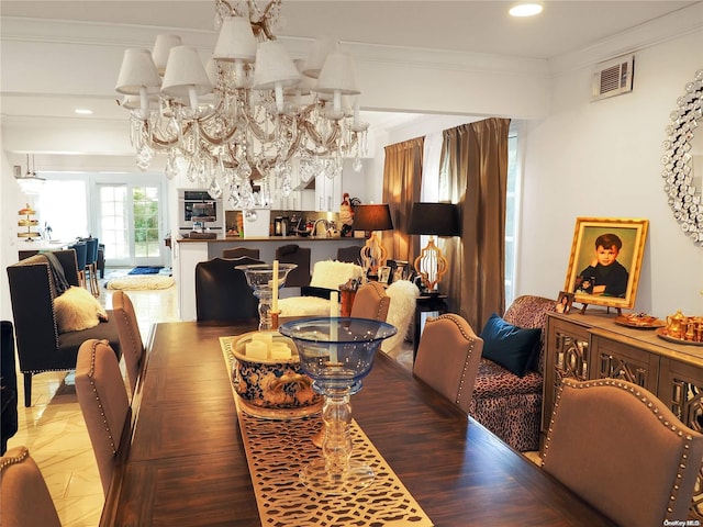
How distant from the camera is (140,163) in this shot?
2.42 metres

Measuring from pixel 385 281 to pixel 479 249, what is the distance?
102cm

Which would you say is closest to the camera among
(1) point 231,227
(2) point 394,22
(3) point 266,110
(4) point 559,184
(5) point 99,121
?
(3) point 266,110

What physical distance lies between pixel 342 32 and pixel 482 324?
2.63m

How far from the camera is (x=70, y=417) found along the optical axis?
12.3 feet

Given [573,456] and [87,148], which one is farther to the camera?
[87,148]

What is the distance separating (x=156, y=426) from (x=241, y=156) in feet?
4.03

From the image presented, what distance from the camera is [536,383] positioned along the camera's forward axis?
3.36 metres

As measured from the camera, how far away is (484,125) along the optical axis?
460 cm

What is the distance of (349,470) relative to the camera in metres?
1.39

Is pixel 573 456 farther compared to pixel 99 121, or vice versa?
pixel 99 121

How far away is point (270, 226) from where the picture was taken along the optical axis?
8.66 metres

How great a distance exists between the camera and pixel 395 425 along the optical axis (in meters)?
1.70

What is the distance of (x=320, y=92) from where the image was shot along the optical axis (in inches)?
88.1

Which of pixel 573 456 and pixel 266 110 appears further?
pixel 266 110

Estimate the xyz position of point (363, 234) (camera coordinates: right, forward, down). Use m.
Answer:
(0.16, 7.40, -0.39)

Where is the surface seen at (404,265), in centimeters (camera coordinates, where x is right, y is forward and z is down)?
(53, 545, 2)

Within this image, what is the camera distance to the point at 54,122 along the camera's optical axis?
683 cm

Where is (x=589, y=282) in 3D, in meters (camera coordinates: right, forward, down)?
(1.43, 3.32, 0.12)

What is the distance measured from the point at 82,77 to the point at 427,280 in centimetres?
326

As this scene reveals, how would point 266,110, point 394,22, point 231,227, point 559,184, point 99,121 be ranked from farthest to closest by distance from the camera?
point 231,227 → point 99,121 → point 559,184 → point 394,22 → point 266,110

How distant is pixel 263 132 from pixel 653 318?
222cm

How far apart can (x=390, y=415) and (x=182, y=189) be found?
7708 millimetres
